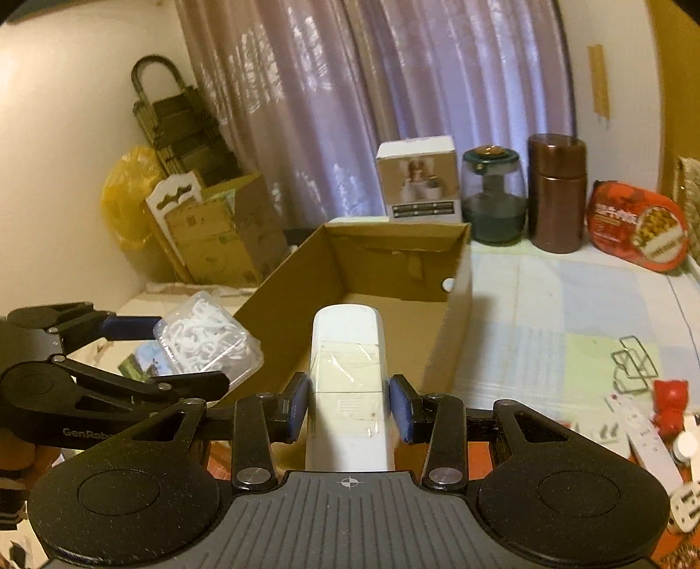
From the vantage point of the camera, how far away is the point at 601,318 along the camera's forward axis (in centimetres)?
35.6

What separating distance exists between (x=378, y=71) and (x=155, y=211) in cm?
112.5

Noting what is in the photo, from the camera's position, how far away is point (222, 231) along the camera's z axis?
3.758 feet

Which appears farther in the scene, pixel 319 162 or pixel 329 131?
pixel 319 162

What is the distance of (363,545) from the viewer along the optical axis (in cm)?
4.1

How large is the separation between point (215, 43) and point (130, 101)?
0.570 meters

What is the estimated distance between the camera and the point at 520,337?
1.251ft

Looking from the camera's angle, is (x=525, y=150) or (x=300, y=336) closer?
(x=300, y=336)

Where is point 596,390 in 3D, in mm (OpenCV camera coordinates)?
(283, 100, 285)

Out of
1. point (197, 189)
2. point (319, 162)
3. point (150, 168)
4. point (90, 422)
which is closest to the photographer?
point (90, 422)

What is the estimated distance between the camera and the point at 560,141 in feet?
1.331

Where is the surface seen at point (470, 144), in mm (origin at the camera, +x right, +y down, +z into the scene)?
(530, -682, 1232)

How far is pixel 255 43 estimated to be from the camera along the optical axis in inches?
48.64

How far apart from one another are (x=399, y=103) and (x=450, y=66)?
0.293 metres

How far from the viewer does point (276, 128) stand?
1.536m

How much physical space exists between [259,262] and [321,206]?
70.6 centimetres

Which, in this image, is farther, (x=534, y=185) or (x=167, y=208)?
(x=167, y=208)

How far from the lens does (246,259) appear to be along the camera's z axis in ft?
3.926

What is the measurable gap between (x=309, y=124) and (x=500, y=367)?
1519 millimetres

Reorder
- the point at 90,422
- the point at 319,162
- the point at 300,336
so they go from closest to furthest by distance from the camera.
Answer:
the point at 90,422
the point at 300,336
the point at 319,162

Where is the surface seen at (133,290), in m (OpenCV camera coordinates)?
(-1.103, -0.063, 1.427)

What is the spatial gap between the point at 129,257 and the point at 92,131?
0.692m

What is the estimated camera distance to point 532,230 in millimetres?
519
